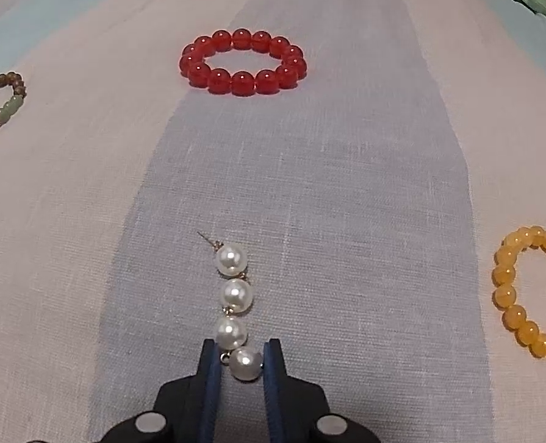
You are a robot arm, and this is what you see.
(1) I need the actual distance from point x=540, y=209 to point x=373, y=289, not the on-screen one. Measure in centimetres. Just the number.
Solution: 11.8
(2) From this vantage point, how far off is point x=273, y=65 (centimetres)? Just the number.
Solution: 21.6
(3) Please tell me the depth of point x=504, y=247 as seen from the camera. Measure in centimetres. Just the number.
Solution: 14.7
(4) Point x=206, y=417 is how far from the camera (centimetres)? Just the number.
Solution: 7.8
